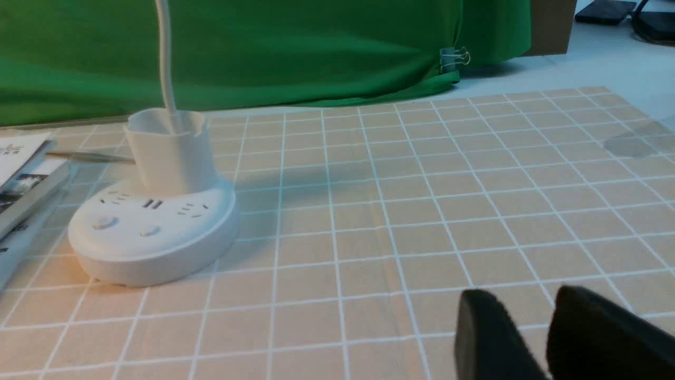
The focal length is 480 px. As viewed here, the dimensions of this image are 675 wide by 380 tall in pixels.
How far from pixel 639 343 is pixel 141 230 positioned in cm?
34.4

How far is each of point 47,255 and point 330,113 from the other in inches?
13.79

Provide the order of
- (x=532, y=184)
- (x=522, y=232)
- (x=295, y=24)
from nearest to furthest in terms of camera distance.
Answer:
(x=522, y=232), (x=532, y=184), (x=295, y=24)

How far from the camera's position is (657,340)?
0.092 m

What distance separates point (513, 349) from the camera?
8.9 cm

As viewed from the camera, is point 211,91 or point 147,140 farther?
point 211,91

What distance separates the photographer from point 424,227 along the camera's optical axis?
0.407 metres

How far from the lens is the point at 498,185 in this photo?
1.493ft

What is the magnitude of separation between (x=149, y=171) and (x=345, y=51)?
31.1cm

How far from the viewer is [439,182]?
46.5cm

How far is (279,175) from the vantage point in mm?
488

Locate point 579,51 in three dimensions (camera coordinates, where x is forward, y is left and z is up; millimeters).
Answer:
(759, -383, 227)

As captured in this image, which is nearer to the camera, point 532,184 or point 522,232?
point 522,232

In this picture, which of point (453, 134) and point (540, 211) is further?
point (453, 134)

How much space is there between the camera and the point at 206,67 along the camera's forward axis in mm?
603

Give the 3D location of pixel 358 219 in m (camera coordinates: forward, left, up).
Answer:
(0.421, -0.019, -0.022)

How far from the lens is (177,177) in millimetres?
397

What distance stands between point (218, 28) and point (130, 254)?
33.5 centimetres

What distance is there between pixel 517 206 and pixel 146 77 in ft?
1.556

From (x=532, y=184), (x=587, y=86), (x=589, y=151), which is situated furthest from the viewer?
(x=587, y=86)

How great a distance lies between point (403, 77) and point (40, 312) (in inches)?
18.81

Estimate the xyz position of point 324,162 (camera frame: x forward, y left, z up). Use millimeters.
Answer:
(507, 14, 35)

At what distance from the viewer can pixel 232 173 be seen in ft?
1.621
